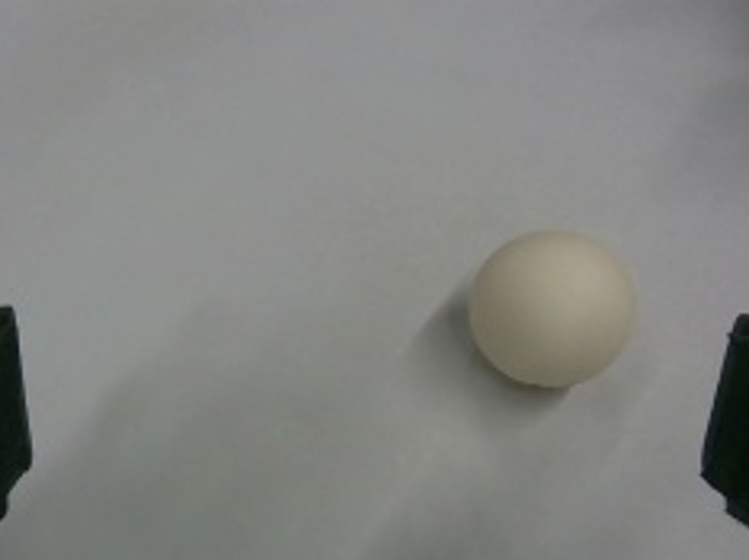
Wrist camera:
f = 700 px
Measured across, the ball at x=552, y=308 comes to 39 mm.
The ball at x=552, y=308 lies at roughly 162 mm from the camera.
